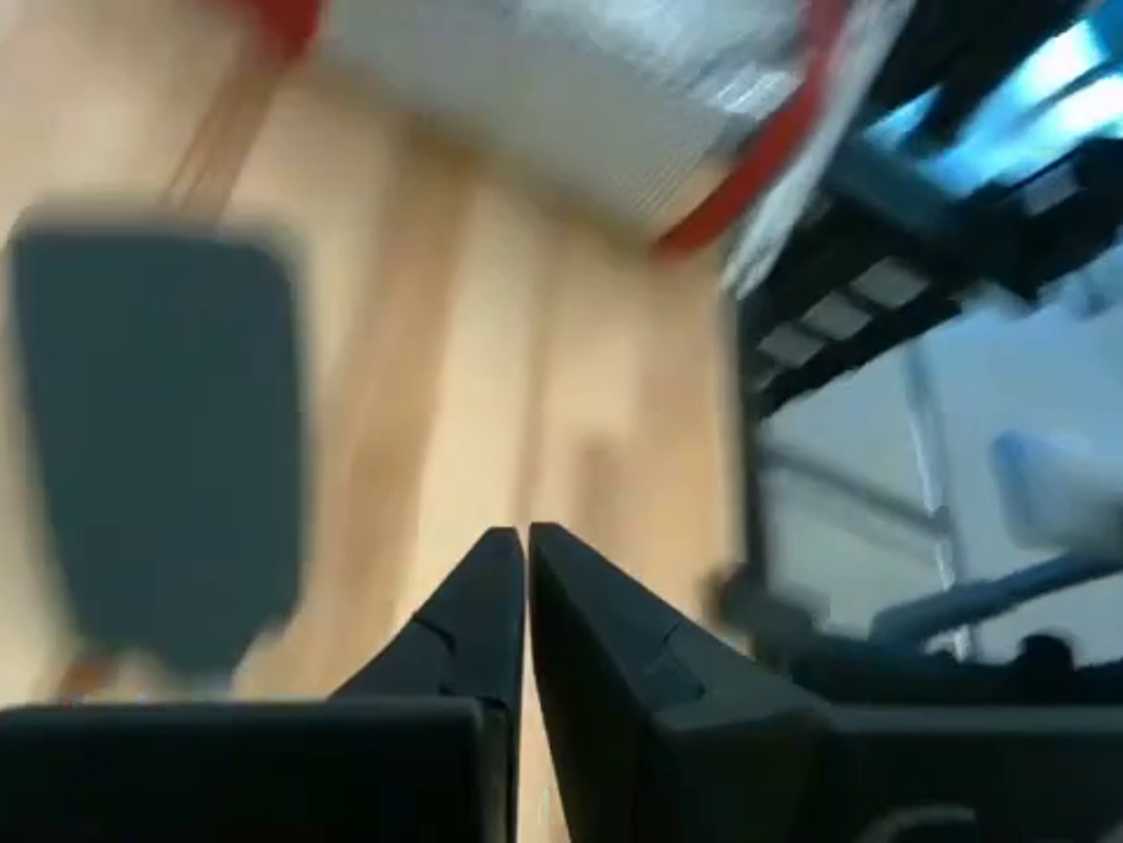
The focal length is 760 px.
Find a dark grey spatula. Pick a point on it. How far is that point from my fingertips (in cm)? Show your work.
Where the fingertips would meet: pixel (531, 562), depth ≈ 11.0 cm
Dark grey spatula: pixel (153, 305), depth ≈ 19.8 cm
Forward = object depth - fingertip depth = 19.8 - 11.0 = 8.8 cm
Right of the fingertips ≈ -9.1 cm
Down from the fingertips ≈ -5.1 cm
Distance = √(forward² + right² + down²) = √(8.8² + (-9.1)² + (-5.1)²) = 13.6 cm
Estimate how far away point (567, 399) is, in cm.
30.1
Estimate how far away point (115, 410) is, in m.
0.191
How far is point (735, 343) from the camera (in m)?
0.366
